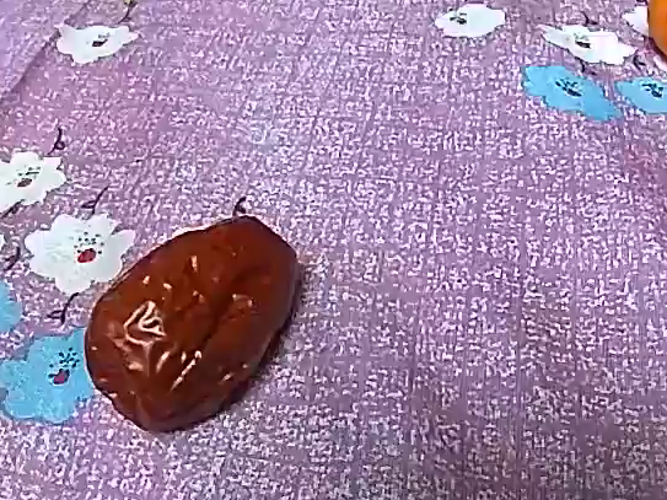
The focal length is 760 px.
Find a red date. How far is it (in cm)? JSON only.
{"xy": [192, 321], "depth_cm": 12.0}
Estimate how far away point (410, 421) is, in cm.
13.0
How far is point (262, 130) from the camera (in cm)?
18.0
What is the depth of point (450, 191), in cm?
16.5
